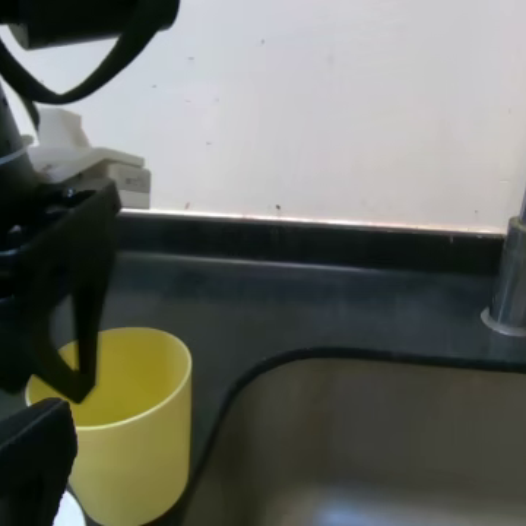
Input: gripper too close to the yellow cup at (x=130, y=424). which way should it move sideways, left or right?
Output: right
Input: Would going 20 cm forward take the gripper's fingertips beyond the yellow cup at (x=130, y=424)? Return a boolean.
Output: true
